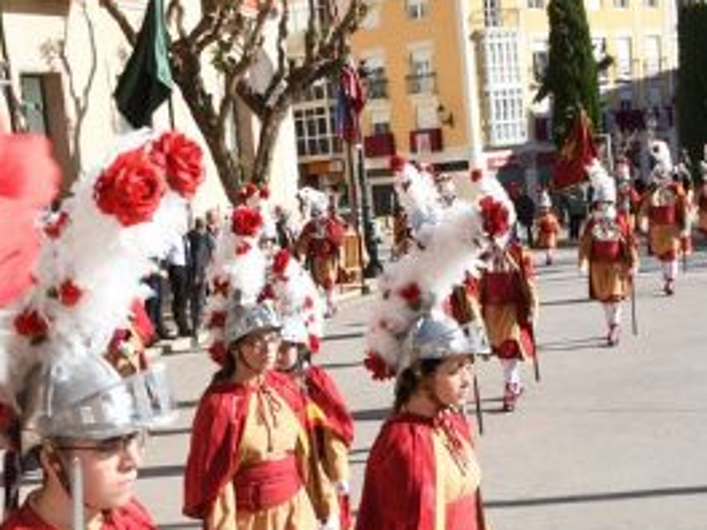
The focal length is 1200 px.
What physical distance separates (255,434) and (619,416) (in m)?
6.61

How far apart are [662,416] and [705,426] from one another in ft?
2.04

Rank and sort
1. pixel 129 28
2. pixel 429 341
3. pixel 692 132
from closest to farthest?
pixel 429 341 → pixel 129 28 → pixel 692 132

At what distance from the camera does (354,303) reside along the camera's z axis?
23256mm

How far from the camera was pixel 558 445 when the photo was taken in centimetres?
1046

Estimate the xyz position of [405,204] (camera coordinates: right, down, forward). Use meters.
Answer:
(0.35, -0.40, 8.28)

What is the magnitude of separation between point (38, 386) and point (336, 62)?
2025 cm

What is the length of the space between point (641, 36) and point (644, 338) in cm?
5181

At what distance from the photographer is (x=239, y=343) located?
19.0 ft

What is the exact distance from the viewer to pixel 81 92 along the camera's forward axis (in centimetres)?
1993

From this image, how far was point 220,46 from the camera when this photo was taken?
2097cm

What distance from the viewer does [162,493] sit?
9.67 metres

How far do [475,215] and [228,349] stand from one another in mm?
1921

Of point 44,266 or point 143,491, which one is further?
point 143,491

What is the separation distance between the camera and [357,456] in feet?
34.9

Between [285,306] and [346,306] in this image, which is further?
[346,306]

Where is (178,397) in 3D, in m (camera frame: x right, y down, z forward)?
(-2.05, 1.54, 13.81)

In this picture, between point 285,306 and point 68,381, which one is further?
point 285,306

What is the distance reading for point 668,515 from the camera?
26.9ft

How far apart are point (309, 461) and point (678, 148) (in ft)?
182

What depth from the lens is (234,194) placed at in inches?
800

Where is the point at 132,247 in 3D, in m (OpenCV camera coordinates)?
(-0.73, -0.06, 3.93)

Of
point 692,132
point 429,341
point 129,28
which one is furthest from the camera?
point 692,132
